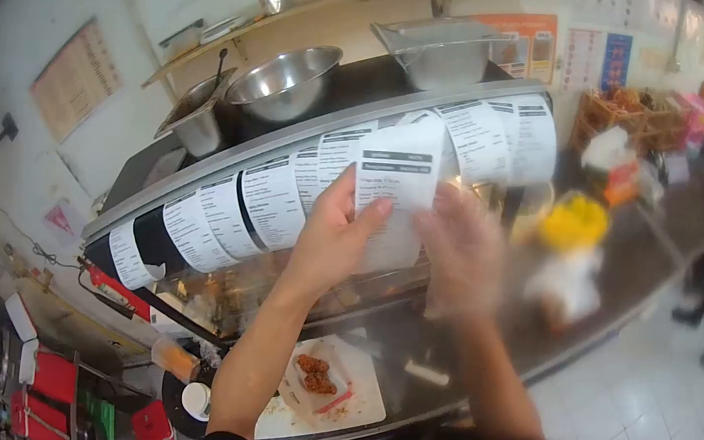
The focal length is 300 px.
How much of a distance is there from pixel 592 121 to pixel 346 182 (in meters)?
1.207

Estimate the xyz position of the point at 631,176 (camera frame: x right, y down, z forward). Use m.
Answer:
(1.120, -0.209, 0.832)

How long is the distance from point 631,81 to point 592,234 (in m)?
0.773

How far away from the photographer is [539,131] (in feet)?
1.215

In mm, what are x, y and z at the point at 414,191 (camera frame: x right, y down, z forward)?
(60, -28, 289)

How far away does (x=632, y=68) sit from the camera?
2.477ft

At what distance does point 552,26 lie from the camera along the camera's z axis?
700 mm

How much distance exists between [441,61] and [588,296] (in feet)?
2.580

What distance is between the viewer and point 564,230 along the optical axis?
2.691 ft

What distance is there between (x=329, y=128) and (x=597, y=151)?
45.35 inches

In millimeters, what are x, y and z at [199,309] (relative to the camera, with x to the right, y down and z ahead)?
(-433, 237, 747)

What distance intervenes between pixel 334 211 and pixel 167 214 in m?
0.300

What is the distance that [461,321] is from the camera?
29.8 centimetres

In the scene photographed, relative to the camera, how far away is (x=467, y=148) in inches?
14.90

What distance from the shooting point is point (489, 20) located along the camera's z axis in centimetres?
69.8

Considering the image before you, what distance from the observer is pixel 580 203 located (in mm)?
910

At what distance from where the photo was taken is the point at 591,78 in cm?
84.4
